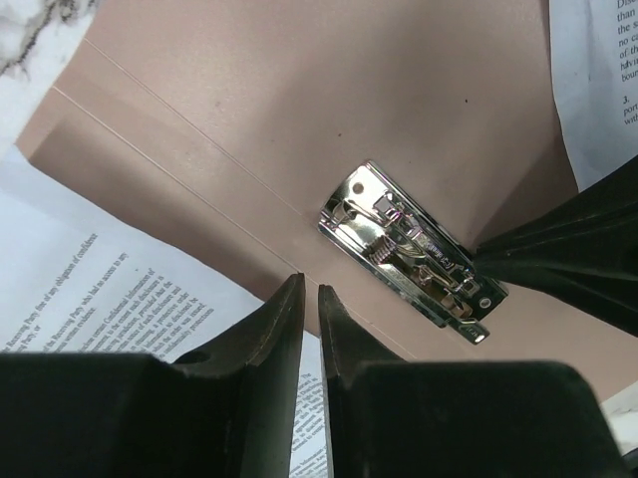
closest between the clip near (x=409, y=244) and pixel (x=381, y=68) = pixel (x=381, y=68)
pixel (x=518, y=35) distance to camera = 141 millimeters
pixel (x=232, y=87) range from camera = 142 millimeters
depth reading for pixel (x=108, y=241) = 163 millimeters
